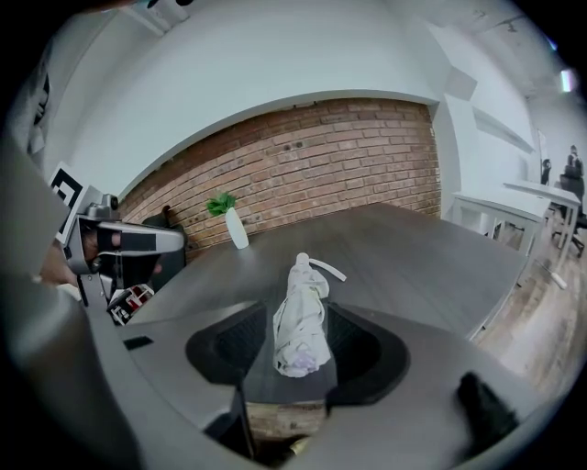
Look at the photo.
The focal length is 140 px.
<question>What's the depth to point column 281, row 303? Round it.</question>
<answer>28 centimetres.</answer>
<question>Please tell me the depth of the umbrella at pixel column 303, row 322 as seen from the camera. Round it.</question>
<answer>15 centimetres.</answer>
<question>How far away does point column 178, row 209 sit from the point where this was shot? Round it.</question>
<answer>84 centimetres.</answer>
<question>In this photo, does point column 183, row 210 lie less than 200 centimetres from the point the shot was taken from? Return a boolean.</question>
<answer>True</answer>
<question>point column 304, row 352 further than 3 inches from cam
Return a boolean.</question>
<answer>True</answer>
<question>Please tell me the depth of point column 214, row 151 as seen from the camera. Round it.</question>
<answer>72 centimetres.</answer>
